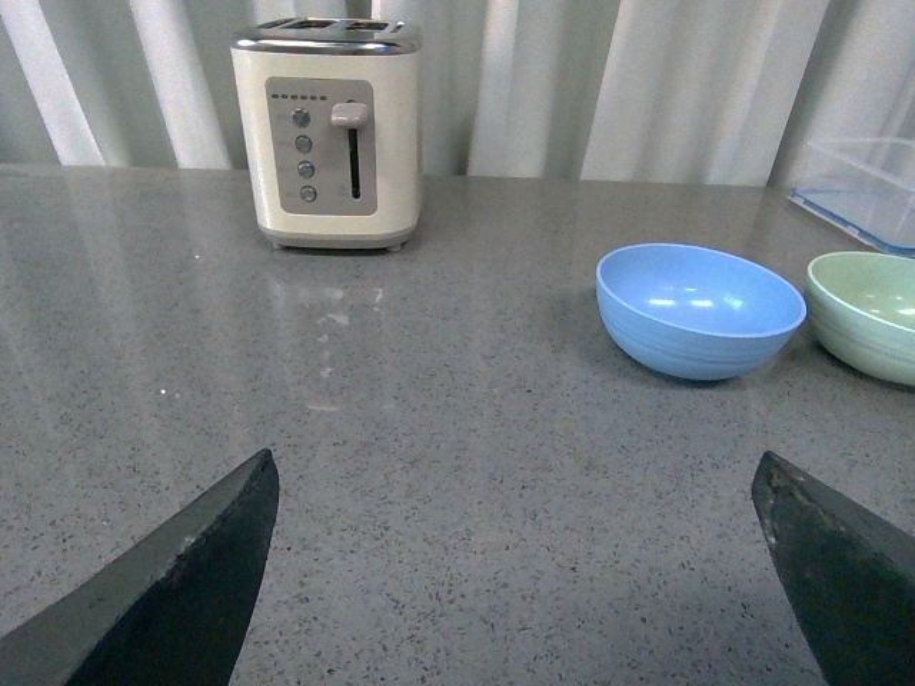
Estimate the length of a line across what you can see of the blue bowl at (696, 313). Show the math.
Physical size ≈ 12.3 cm
Edges: (601, 312), (805, 312)
Size in the image = 805 - 601 = 204 px
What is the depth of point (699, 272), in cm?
42.5
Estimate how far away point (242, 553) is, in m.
0.09
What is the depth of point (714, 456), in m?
0.32
